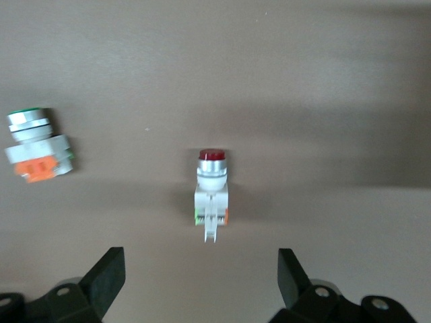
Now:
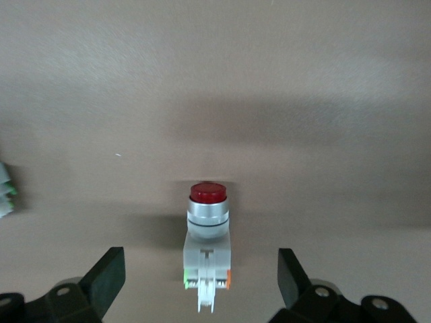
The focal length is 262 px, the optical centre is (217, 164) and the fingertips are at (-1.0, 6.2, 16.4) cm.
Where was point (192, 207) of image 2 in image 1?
[201, 164]
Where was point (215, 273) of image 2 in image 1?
[217, 211]
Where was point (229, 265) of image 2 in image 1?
[227, 205]
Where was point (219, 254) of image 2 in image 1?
[220, 196]
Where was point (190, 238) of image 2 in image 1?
[199, 187]
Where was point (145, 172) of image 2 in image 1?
[166, 142]
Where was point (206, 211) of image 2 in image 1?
[210, 167]
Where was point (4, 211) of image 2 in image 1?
[65, 170]
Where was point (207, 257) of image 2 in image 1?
[211, 199]
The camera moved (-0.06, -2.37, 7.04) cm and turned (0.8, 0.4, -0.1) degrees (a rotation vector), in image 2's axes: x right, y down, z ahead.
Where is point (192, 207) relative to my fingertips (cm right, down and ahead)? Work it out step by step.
Same point in image 1: (201, 164)
Lens distortion: small
With the camera's turn undone = (201, 164) rotated by (-0.8, -0.4, 0.1) degrees = (199, 168)
Parallax in y = 168 - 207 = -39 px
Pixels from centre = 168 - 164 = 4 px
Depth = (focal length * move down - pixels from centre * move ahead) / parallax = (262 * (-2.37) - 4 * 7.04) / (-39) = (-620.94 - 28.16) / (-39) = -649.1 / (-39) = 16.6 cm
Right of the camera = (x - centre x) * depth / focal length = (192 - 217) * 16.6 / 262 = -1.6 cm
Down from the camera = (y - centre y) * depth / focal length = (207 - 164) * 16.6 / 262 = 2.7 cm
Offset = (right, down, depth) - fingertips = (-1.6, 2.7, 16.6) - (-1.0, 6.2, 16.4) = (-0.6, -3.5, 0.2) cm
Between the fingers? no
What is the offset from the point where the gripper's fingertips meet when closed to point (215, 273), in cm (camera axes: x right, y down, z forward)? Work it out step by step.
Same point in image 1: (217, 211)
Lens distortion: small
With the camera's turn undone = (217, 211) rotated by (-0.8, -0.4, 0.1) degrees = (215, 215)
Parallax in y = 215 - 273 = -58 px
Pixels from centre = 215 - 164 = 51 px
Depth = (focal length * move down - pixels from centre * move ahead) / parallax = (262 * (-2.37) - 51 * 7.04) / (-58) = (-620.94 - 359.04) / (-58) = -979.98 / (-58) = 16.9 cm
Right of the camera = (x - centre x) * depth / focal length = (215 - 217) * 16.9 / 262 = -0.1 cm
Down from the camera = (y - centre y) * depth / focal length = (273 - 164) * 16.9 / 262 = 7.0 cm
Offset = (right, down, depth) - fingertips = (-0.1, 7.0, 16.9) - (-1.0, 6.2, 16.4) = (0.9, 0.8, 0.5) cm
Between the fingers? yes
